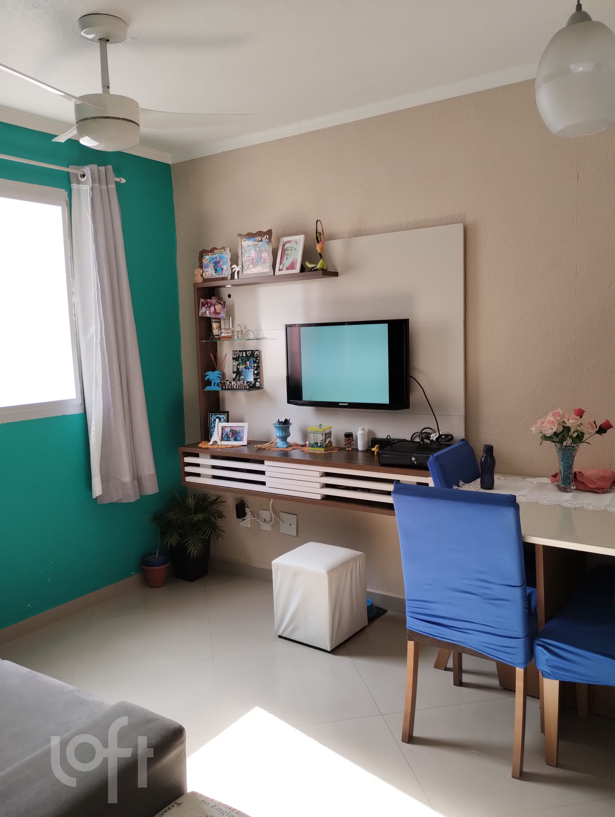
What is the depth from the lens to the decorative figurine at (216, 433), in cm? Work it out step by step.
Opposite edges: (217, 418), (215, 443)
Physical span parallel to the image plane ≈ 14.0 cm
Span in the image = √((217 − 215)² + (443 − 418)²) = 25 px
Focal length ≈ 660 px
Distance = focal length × physical span / span in the image = 660 × 14.0 / 25 = 369.6 cm
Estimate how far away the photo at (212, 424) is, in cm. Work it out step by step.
Opposite edges: (210, 411), (210, 441)
Physical span parallel to the image plane ≈ 17.2 cm
Span in the image = 441 − 411 = 30 px
Distance = focal length × physical span / span in the image = 660 × 17.2 / 30 = 378.4 cm
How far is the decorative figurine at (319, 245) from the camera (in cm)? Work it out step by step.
Opposite edges: (318, 219), (323, 270)
Physical span parallel to the image plane ≈ 25.9 cm
Span in the image = √((323 − 318)² + (270 − 219)²) = 51 px
Distance = focal length × physical span / span in the image = 660 × 25.9 / 51 = 335.2 cm
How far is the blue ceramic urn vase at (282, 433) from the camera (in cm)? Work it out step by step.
Opposite edges: (282, 423), (282, 448)
Physical span parallel to the image plane ≈ 13.6 cm
Span in the image = 448 − 423 = 25 px
Distance = focal length × physical span / span in the image = 660 × 13.6 / 25 = 359.0 cm
